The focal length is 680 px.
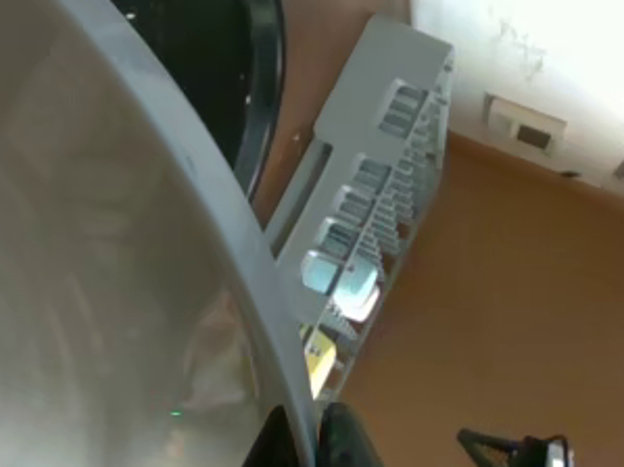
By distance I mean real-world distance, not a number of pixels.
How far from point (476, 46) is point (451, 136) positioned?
0.357m

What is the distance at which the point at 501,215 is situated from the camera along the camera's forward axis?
4.061 feet

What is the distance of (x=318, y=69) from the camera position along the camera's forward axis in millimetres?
671

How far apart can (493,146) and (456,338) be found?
367mm

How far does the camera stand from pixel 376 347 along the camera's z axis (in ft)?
3.991

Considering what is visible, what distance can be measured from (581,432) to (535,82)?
0.608m

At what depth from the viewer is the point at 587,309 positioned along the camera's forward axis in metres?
1.200

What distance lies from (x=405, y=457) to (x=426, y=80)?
709mm

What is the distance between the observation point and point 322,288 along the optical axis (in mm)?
716

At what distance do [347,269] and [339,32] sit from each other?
0.272 meters

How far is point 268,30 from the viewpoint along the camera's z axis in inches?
19.50

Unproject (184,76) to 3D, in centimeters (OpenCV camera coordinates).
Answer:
(-8.3, -10.3, 43.9)

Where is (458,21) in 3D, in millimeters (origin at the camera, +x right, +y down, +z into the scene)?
(196, -285, 895)

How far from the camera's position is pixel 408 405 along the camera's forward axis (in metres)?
1.195

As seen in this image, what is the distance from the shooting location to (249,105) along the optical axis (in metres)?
0.548

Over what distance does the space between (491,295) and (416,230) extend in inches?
6.94

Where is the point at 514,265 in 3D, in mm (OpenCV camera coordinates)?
(365, 57, 1222)

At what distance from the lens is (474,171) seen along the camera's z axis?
49.48 inches

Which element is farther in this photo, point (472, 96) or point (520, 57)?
point (472, 96)
